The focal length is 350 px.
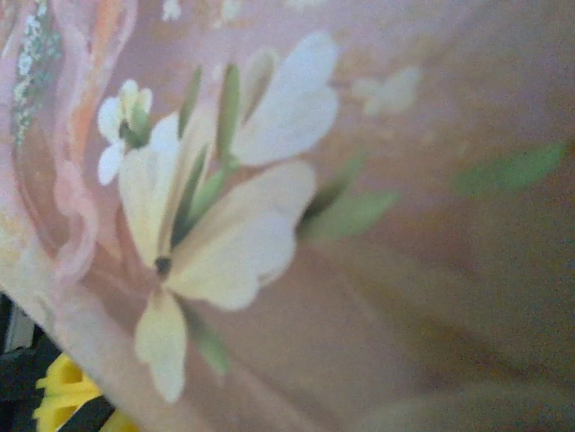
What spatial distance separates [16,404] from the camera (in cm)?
14.6

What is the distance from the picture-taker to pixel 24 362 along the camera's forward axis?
151 mm

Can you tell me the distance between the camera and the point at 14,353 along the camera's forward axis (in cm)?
15.4
